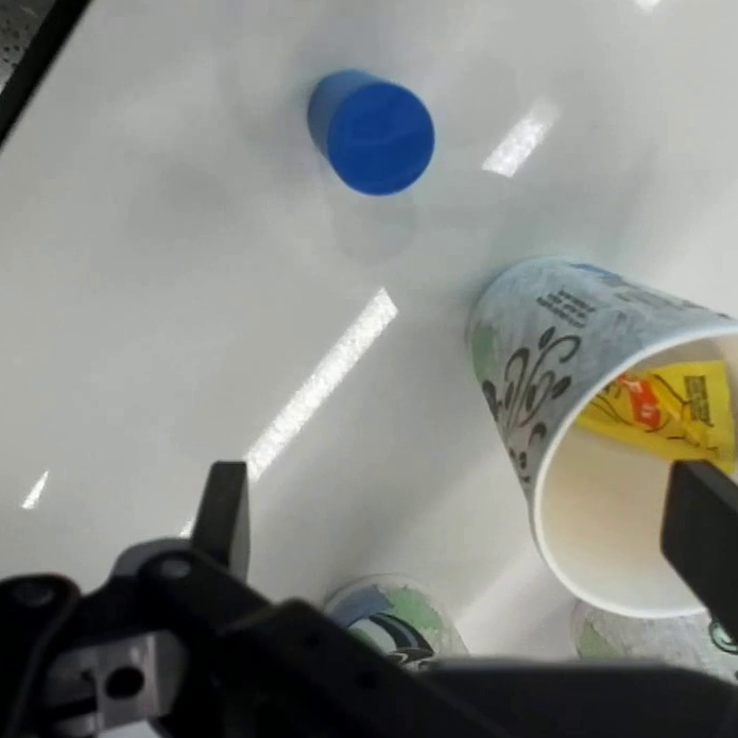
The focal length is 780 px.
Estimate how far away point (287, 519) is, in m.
0.333
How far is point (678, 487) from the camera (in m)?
0.156
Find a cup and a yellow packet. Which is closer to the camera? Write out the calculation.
Cup: at (534, 361), depth ~ 22.7 cm
Yellow packet: at (684, 409), depth ~ 25.7 cm
Depths: 22.7 < 25.7
Answer: cup
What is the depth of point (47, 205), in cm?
26.7
